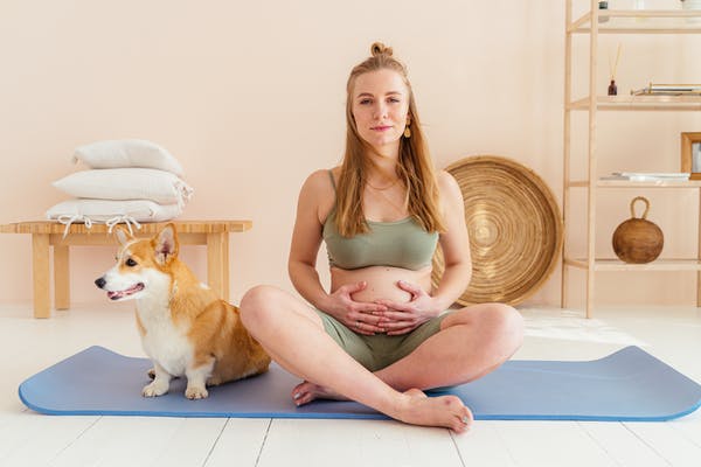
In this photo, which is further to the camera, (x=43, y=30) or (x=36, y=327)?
(x=43, y=30)

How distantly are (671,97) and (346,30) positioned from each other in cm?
132

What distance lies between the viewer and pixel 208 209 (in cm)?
342

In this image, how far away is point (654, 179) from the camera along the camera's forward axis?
3064mm

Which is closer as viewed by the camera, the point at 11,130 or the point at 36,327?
the point at 36,327

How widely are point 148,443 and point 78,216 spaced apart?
5.66ft

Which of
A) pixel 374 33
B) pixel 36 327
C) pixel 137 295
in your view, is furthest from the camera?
pixel 374 33

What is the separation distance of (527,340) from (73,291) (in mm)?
1962

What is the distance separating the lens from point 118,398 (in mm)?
1760

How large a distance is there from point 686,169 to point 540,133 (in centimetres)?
60

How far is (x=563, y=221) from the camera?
3348mm

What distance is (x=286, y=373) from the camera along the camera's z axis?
6.63 ft

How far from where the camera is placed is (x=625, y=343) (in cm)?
254

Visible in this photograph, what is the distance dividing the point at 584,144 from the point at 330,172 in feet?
5.93

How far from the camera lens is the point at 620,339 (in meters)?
2.62

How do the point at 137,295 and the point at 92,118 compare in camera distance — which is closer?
the point at 137,295

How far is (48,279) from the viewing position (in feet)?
10.1

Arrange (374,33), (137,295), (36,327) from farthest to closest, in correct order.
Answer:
1. (374,33)
2. (36,327)
3. (137,295)

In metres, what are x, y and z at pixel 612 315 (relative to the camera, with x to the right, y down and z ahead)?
(1.02, 0.32, 3.13)

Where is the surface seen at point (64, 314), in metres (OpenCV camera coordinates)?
(-1.12, 0.32, 3.15)

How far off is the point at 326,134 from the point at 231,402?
1841mm

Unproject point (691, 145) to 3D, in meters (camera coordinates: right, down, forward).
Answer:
(1.39, -0.36, 3.29)

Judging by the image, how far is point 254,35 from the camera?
337 centimetres
